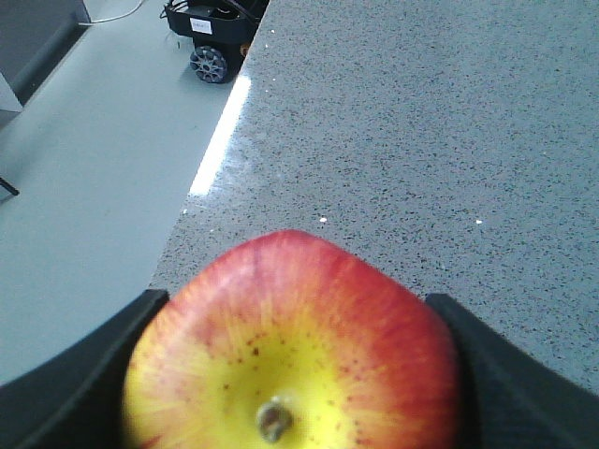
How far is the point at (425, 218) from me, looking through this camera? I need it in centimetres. 41 cm
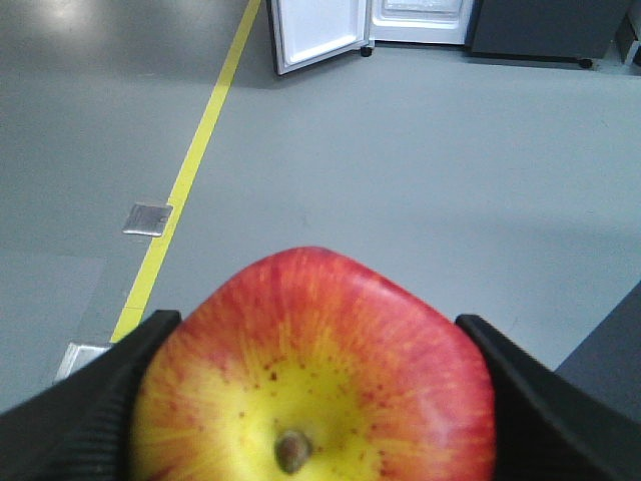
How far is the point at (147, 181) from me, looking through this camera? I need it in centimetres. 159 cm
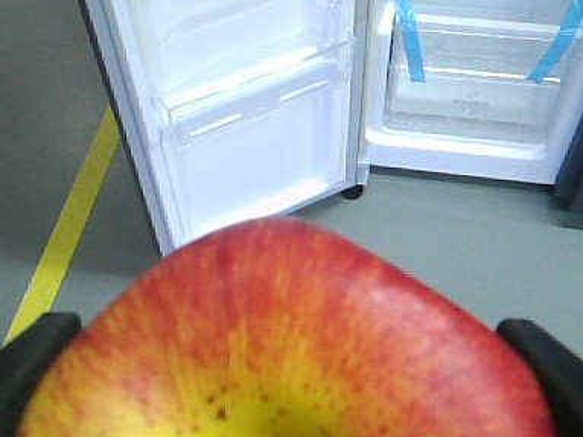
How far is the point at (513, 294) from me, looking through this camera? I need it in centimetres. 131 cm
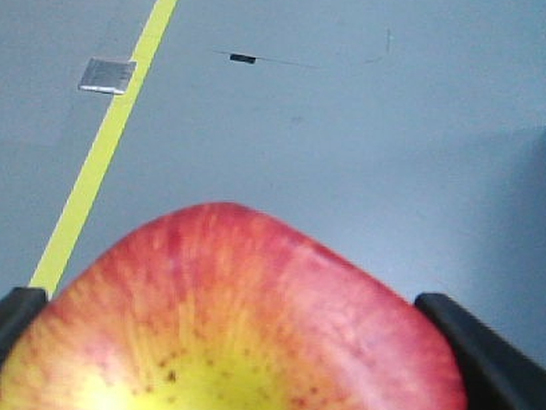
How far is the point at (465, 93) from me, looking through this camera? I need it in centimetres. 159 cm
